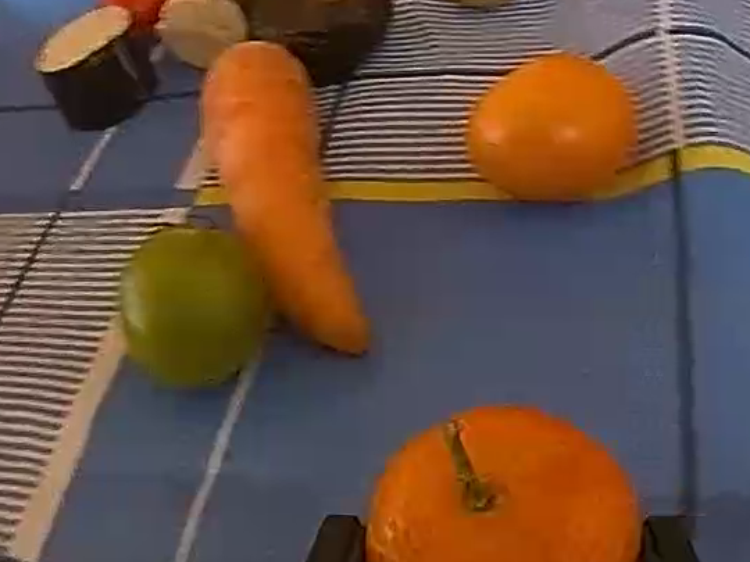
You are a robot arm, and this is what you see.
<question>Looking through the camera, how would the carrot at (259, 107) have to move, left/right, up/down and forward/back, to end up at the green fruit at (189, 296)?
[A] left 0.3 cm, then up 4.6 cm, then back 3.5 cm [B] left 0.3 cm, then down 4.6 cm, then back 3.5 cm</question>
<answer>[B] left 0.3 cm, then down 4.6 cm, then back 3.5 cm</answer>
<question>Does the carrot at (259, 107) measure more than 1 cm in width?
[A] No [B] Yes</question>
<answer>[B] Yes</answer>
